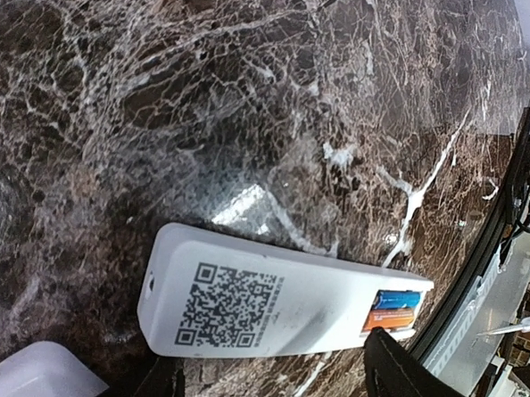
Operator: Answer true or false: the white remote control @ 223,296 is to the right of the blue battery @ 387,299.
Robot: false
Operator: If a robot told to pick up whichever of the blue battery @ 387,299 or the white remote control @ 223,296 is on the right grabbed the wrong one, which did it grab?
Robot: the white remote control
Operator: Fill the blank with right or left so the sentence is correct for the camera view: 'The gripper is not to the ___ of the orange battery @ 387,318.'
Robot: right
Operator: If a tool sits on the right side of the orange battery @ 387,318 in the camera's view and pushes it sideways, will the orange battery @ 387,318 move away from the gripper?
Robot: no
